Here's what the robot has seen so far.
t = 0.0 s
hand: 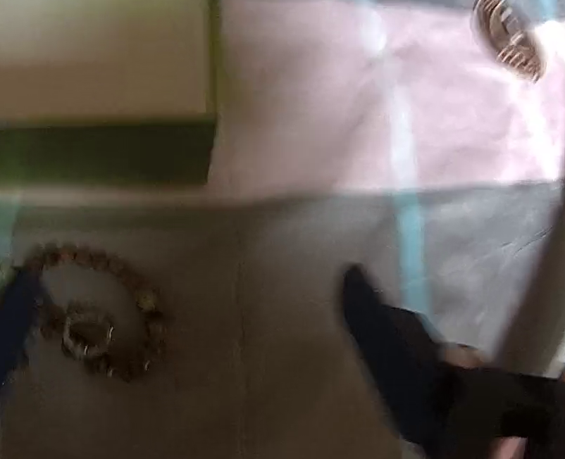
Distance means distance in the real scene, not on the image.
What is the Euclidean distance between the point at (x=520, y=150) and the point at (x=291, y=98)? 164 mm
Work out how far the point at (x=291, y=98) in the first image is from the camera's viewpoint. 233 mm
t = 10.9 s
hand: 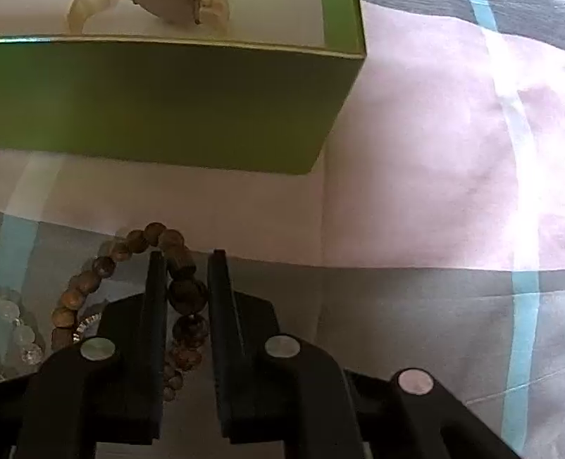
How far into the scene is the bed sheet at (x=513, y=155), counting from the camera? 187 mm
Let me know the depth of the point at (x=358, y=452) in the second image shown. 62 mm
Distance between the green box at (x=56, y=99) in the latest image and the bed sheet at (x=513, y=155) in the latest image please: 196 mm
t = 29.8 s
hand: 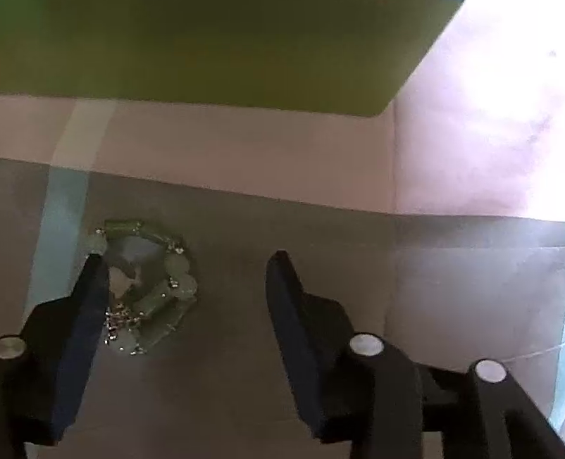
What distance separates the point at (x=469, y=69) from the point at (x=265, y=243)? 112 mm
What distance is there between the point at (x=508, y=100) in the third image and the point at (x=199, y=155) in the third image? 132 mm
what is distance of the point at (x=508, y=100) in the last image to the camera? 164 mm
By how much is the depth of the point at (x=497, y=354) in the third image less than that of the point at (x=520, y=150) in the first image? 111 mm
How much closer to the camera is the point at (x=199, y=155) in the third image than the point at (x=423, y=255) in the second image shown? 22 mm
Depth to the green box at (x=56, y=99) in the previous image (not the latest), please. 115 mm
